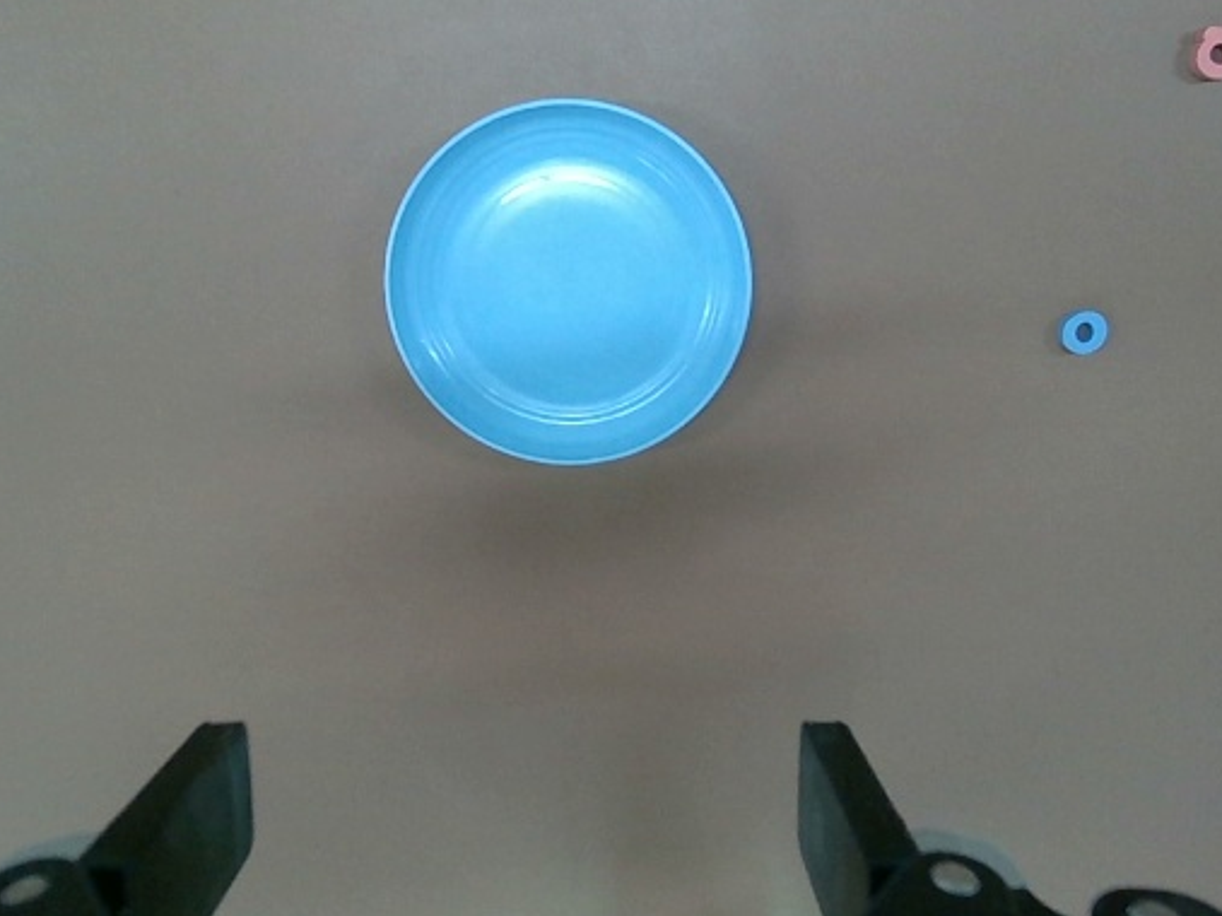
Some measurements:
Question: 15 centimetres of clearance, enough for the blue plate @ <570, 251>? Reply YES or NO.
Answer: NO

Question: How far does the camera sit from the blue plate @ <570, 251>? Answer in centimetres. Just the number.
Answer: 51.4

